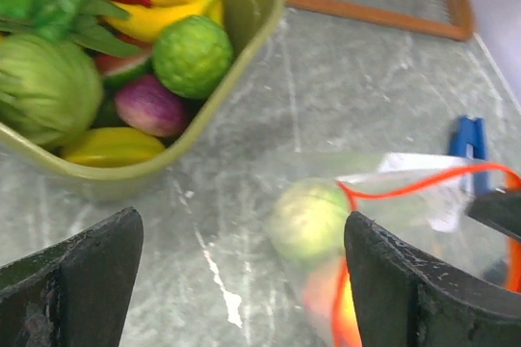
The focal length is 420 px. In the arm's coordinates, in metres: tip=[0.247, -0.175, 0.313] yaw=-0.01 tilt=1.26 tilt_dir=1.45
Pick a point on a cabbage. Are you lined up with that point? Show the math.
Cabbage: pixel (34, 81)
Going straight down, the gripper lands at: (152, 281)
Offset right in the image ≈ -0.116 m
Offset up in the image ≈ 0.135 m
Image right, in the arm's axes = (cos(yaw), sin(yaw)) = (cos(-0.01), sin(-0.01)) = (1.000, -0.010)
Image up, in the arm's axes = (-sin(yaw), cos(yaw)) = (0.010, 1.000)
Move = offset right · image right + offset up · image up = -0.116 · (1.000, -0.010) + 0.135 · (0.010, 1.000) = (-0.115, 0.136) m
New position = tip + move = (0.247, -0.175) + (-0.115, 0.136) = (0.132, -0.039) m
Distance to move = √((-0.115)² + 0.136²) = 0.178 m
Lined up (within 0.02 m)? 0.178 ≥ 0.02, so no
